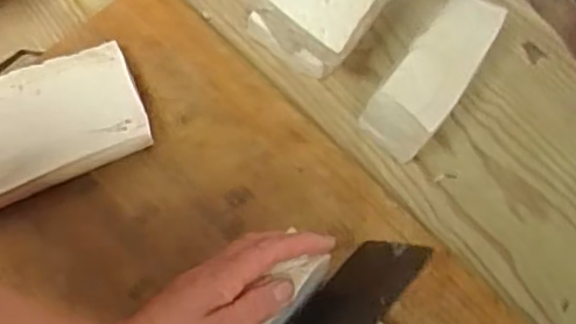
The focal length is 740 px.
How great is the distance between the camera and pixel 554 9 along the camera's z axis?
65.4 centimetres

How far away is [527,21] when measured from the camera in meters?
0.651

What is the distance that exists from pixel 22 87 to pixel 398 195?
11.52 inches

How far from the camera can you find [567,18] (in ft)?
2.129

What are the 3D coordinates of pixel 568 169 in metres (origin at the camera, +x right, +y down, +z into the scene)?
(0.225, 0.006, 0.599)

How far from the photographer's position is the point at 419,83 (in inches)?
21.53

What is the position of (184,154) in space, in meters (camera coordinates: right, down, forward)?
(-0.078, -0.006, 0.559)

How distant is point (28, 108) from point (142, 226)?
11.9cm

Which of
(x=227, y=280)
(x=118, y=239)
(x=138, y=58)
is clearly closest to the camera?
(x=227, y=280)

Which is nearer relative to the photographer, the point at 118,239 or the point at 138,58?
the point at 118,239

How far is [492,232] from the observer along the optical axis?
0.580 m

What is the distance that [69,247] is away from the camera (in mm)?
535

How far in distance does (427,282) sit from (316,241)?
0.102 m

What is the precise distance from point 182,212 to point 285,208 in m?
0.076

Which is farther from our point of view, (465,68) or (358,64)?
(358,64)

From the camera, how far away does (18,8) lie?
62.5 cm

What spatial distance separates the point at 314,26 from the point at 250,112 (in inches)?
3.34

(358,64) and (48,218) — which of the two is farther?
(358,64)

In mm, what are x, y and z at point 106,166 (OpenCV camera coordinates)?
(-136, 3, 554)

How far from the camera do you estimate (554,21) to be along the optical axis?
0.652 m

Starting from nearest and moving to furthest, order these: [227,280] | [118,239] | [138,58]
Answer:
[227,280], [118,239], [138,58]

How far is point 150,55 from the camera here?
59.4cm
